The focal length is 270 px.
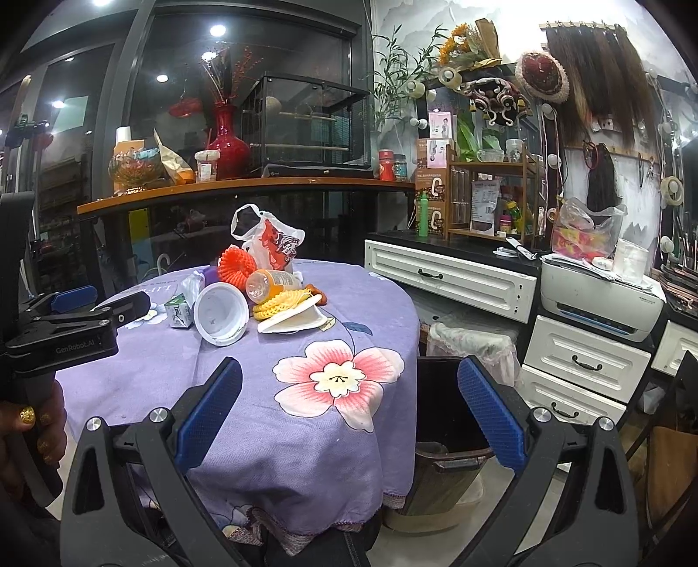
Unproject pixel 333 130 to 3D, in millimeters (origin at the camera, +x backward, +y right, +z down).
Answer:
(-1536, -104, -983)

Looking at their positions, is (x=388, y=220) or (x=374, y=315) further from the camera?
(x=388, y=220)

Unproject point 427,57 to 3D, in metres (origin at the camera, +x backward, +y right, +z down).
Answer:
(-1.027, 0.424, -1.221)

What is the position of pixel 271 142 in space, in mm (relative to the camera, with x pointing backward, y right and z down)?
(-1015, -336, -605)

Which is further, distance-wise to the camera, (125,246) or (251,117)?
(251,117)

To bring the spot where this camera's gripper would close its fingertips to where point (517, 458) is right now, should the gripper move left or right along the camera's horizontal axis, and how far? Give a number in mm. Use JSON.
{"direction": "right", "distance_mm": 49}

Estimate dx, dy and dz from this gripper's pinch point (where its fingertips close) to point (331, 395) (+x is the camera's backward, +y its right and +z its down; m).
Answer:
(-0.139, -0.020, 0.084)

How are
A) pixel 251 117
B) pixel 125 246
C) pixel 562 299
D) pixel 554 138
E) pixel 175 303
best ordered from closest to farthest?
pixel 175 303
pixel 562 299
pixel 554 138
pixel 125 246
pixel 251 117

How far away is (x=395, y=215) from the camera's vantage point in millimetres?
1626

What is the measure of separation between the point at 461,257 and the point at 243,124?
124.5 centimetres

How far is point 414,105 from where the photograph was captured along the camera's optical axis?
124.0 cm

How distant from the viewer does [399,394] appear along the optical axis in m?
0.305

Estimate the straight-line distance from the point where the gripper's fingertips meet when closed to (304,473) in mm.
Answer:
154

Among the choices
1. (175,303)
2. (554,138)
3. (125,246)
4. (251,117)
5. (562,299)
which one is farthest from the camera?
(251,117)

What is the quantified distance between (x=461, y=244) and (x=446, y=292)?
0.200 m

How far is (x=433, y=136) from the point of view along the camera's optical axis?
1.132 meters

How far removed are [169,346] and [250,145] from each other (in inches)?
42.59

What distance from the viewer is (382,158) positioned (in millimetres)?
1245

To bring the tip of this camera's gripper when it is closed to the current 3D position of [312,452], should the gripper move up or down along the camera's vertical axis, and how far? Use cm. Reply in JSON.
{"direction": "down", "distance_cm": 11.7}

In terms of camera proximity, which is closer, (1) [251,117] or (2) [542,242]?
(2) [542,242]

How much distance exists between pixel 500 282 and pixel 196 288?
0.803 metres

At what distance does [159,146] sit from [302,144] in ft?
2.190

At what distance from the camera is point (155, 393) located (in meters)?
0.238

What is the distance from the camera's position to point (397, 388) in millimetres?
301

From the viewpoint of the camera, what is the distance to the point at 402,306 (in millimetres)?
495

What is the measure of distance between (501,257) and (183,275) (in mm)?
993

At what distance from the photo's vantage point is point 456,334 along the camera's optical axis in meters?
0.887
